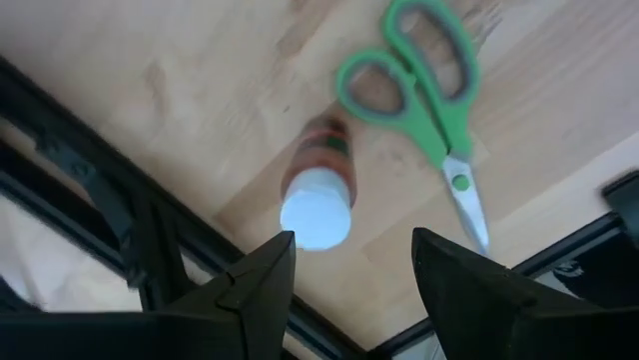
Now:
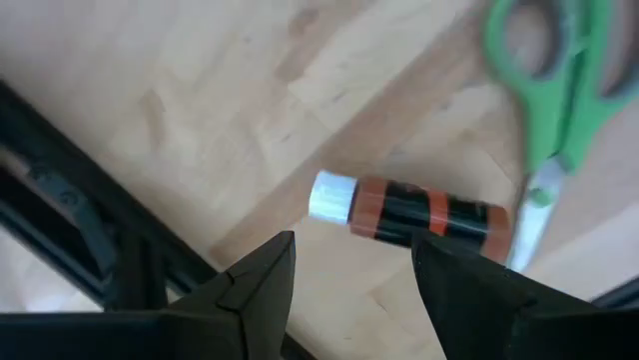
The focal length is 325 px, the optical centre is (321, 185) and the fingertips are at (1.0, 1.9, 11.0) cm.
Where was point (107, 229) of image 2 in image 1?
[119, 196]
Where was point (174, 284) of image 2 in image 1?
[183, 247]
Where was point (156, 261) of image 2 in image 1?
[167, 225]
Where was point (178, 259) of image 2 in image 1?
[185, 223]
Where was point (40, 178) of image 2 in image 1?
[49, 149]
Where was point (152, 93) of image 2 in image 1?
[155, 66]
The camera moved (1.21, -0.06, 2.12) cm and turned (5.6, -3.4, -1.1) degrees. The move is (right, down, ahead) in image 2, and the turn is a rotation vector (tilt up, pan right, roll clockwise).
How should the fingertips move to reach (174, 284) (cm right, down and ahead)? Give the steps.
Same point in image 1: (183, 247)
Lens distortion: small
With the camera's turn undone = (183, 247) rotated by (-5.6, 3.4, 1.1) degrees = (201, 276)
Parallax in x = 201 - 174 = 27 px
Pixels from centre = 201 - 321 = -120 px
Depth = (focal length × move right - pixels from centre × move ahead) / parallax = (325 × 1.21 - (-120) × 2.12) / 27 = (393.25 - (-254.4)) / 27 = 647.65 / 27 = 24.0 cm
Right of the camera ≈ -11.0 cm
Down from the camera ≈ 7.4 cm
From the fingertips = (right, down, depth) - fingertips = (-11.0, 7.4, 24.0) - (1.0, 1.9, 11.0) = (-12.0, 5.5, 13.0) cm
Is that point where the fingertips would close? no
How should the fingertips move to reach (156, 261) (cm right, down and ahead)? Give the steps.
Same point in image 1: (167, 225)
Lens distortion: small
With the camera's turn undone = (167, 225) rotated by (-5.6, 3.4, 1.1) degrees = (187, 253)
Parallax in x = 187 - 156 = 31 px
Pixels from centre = 187 - 321 = -134 px
Depth = (focal length × move right - pixels from centre × move ahead) / parallax = (325 × 1.21 - (-134) × 2.12) / 31 = (393.25 - (-284.08)) / 31 = 677.33 / 31 = 21.8 cm
Right of the camera = (x - centre x) × depth / focal length = (156 - 321) × 21.8 / 325 = -11.1 cm
Down from the camera = (y - centre y) × depth / focal length = (261 - 185) × 21.8 / 325 = 5.1 cm
From the fingertips = (right, down, depth) - fingertips = (-11.1, 5.1, 21.8) - (1.0, 1.9, 11.0) = (-12.1, 3.2, 10.8) cm
Is that point where the fingertips would close? no
